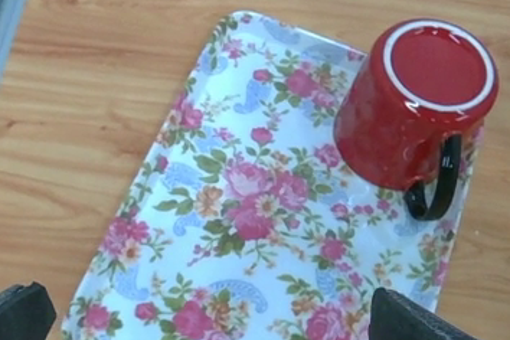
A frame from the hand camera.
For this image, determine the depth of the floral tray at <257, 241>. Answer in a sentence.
The depth at the floral tray at <257, 241> is 423 mm.
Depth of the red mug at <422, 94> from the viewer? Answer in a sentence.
The red mug at <422, 94> is at a depth of 373 mm.
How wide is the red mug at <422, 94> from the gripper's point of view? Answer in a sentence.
The red mug at <422, 94> is roughly 75 mm across.
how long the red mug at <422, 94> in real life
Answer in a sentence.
In the real world, the longest dimension of the red mug at <422, 94> is about 113 mm.
